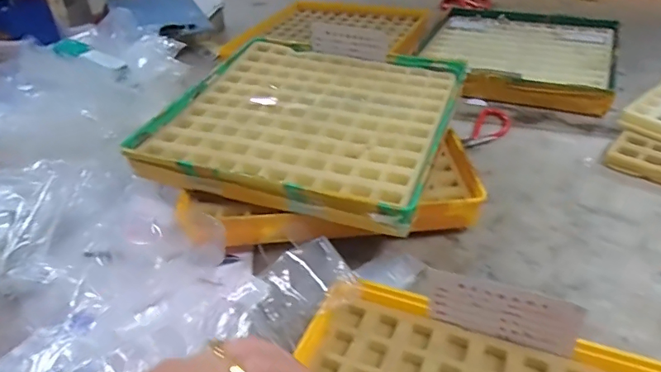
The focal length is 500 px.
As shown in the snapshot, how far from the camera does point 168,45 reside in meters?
0.71

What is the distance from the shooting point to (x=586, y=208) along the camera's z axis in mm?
482

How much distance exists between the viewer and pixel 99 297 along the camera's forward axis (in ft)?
1.28

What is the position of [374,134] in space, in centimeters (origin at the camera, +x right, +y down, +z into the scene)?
(4.2, -4.9, 47.5)

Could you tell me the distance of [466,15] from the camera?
2.804 ft

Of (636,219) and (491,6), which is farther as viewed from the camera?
(491,6)

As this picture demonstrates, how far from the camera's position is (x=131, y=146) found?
459 millimetres

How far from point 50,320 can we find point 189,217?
131mm

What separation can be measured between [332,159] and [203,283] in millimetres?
151

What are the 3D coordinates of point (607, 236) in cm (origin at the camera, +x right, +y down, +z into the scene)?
(25.0, 4.6, 44.9)

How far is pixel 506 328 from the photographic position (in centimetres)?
33.8

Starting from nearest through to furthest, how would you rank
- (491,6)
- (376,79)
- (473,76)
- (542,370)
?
(542,370)
(376,79)
(473,76)
(491,6)

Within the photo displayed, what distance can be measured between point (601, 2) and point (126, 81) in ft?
2.83

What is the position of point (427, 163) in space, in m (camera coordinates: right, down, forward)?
(0.085, -0.020, 0.436)

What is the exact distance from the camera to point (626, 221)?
0.46 metres

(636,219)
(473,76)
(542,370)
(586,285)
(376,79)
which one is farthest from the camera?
(473,76)

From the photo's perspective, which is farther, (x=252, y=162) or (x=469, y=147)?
(x=469, y=147)

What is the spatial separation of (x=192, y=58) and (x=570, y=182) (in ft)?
2.07

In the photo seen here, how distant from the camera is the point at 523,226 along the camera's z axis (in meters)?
0.47

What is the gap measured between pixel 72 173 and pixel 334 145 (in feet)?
0.82

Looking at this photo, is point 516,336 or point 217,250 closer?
point 516,336

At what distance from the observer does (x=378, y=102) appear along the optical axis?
1.708 feet

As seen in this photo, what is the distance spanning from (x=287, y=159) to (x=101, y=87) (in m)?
0.33
